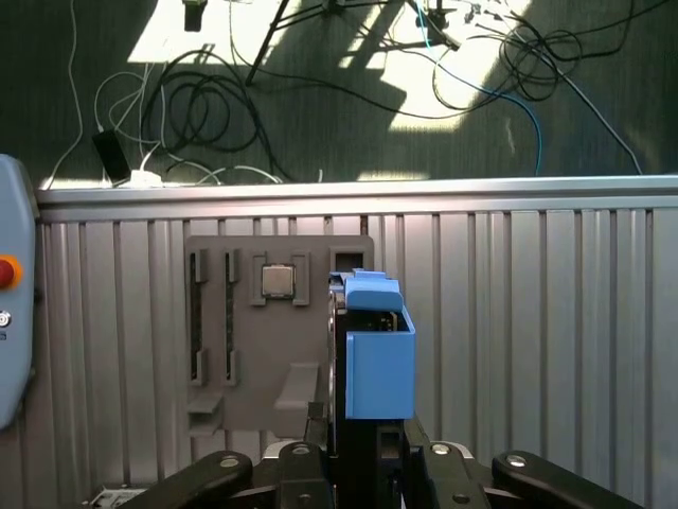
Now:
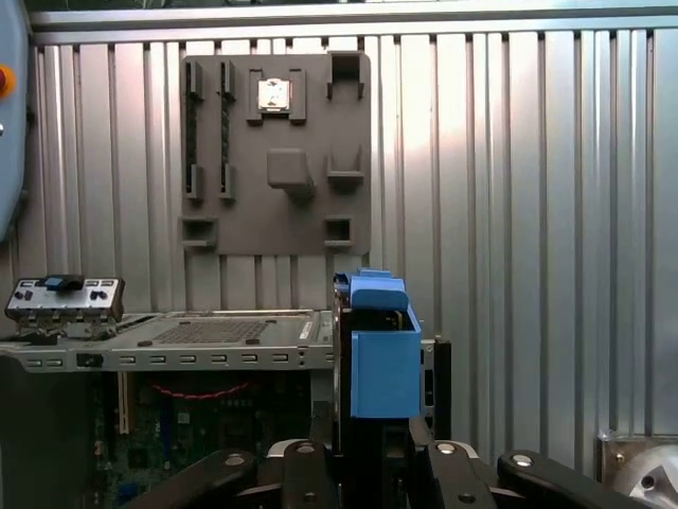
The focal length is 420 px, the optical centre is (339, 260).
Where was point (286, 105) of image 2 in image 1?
[290, 290]
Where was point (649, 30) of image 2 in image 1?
[648, 209]
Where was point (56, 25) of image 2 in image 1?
[63, 203]
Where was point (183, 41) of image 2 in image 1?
[187, 220]
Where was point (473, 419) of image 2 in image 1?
out of view
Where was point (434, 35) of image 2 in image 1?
[437, 214]
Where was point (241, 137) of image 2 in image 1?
[245, 319]
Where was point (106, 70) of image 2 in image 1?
[112, 248]
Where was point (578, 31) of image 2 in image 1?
[579, 210]
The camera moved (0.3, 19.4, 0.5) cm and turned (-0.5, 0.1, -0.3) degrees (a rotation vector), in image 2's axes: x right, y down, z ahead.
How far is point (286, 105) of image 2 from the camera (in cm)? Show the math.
In image 1: (290, 290)
Lens distortion: small
Corrected for the turn = (290, 290) rotated by (0.5, -0.1, 0.3) degrees = (289, 286)
Disparity in y = 286 - 105 = 181 px
Pixels from centre = 286 - 260 = 26 px
Depth = (focal length * move down - pixels from centre * move ahead) / disparity = (420 * 19.4 - 26 * 0.5) / 181 = (8148 - 13) / 181 = 8135 / 181 = 44.9 cm
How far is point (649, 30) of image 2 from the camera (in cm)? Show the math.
In image 1: (648, 209)
Lens distortion: small
Corrected for the turn = (648, 209) rotated by (0.5, -0.1, 0.3) degrees = (647, 207)
Disparity in y = 207 - 30 = 177 px
Pixels from centre = 207 - 260 = -53 px
Depth = (focal length * move down - pixels from centre * move ahead) / disparity = (420 * 19.4 - (-53) * 0.5) / 177 = (8148 - (-26.5)) / 177 = 8174.5 / 177 = 46.2 cm
